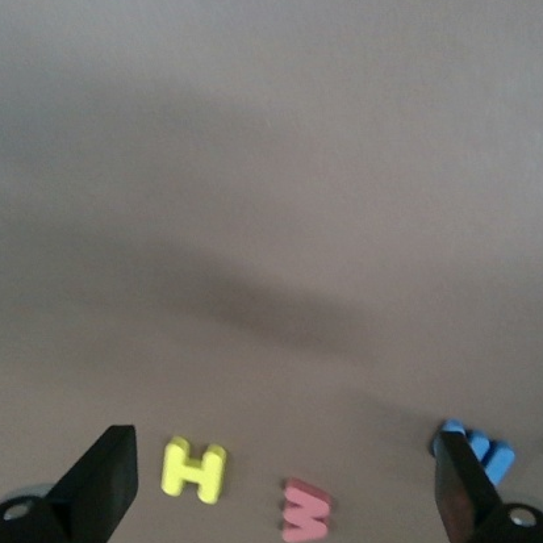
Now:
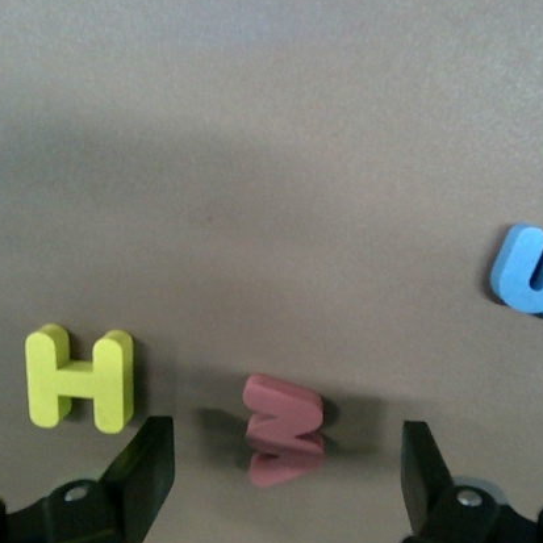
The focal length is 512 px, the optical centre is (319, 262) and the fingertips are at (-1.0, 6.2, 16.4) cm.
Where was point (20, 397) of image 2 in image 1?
[156, 474]
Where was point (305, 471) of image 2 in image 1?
[315, 538]
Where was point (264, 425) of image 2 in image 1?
[294, 509]
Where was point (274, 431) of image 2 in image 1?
[299, 513]
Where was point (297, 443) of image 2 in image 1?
[313, 522]
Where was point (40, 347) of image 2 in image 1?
[173, 451]
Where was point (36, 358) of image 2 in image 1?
[170, 457]
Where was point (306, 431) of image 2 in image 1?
[319, 516]
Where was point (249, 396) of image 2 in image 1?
[287, 492]
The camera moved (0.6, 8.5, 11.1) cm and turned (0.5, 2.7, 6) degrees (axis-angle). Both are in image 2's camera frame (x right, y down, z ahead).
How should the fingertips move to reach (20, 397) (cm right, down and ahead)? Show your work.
In image 1: (156, 474)
Lens distortion: small
Without the rotation = (156, 474) rotated by (-0.5, -2.7, -6) degrees = (152, 500)
Disparity in x = 152 − 20 = 132 px
Pixels from centre = 152 − 319 = -167 px
Depth = (focal length × move right − pixels from centre × move ahead) ÷ disparity = (512 × 0.6 − (-167) × 11.1) ÷ 132 = (307.2 − (-1853.7)) ÷ 132 = 2160.9 ÷ 132 = 16.4 cm
Right of the camera = (x − centre x) × depth ÷ focal length = (20 − 319) × 16.4 ÷ 512 = -9.6 cm
Down from the camera = (y − centre y) × depth ÷ focal length = (397 − 262) × 16.4 ÷ 512 = 4.3 cm
Offset = (right, down, depth) − fingertips = (-9.6, 4.3, 16.4) − (-1.0, 6.2, 16.4) = (-8.6, -1.9, 0.0) cm
Between the fingers? no
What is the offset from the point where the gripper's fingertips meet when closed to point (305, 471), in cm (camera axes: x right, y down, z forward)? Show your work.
In image 1: (315, 538)
Lens distortion: small
Without the rotation = (315, 538) rotated by (-0.5, -2.7, -6) degrees = (320, 544)
Disparity in y = 544 − 471 = 73 px
Pixels from centre = 544 − 262 = 282 px
Depth = (focal length × move down − pixels from centre × move ahead) ÷ disparity = (512 × 8.5 − 282 × 11.1) ÷ 73 = (4352 − 3130.2) ÷ 73 = 1221.8 ÷ 73 = 16.7 cm
Right of the camera = (x − centre x) × depth ÷ focal length = (305 − 319) × 16.7 ÷ 512 = -0.5 cm
Down from the camera = (y − centre y) × depth ÷ focal length = (471 − 262) × 16.7 ÷ 512 = 6.8 cm
Offset = (right, down, depth) − fingertips = (-0.5, 6.8, 16.7) − (-1.0, 6.2, 16.4) = (0.5, 0.6, 0.3) cm
Between the fingers? yes
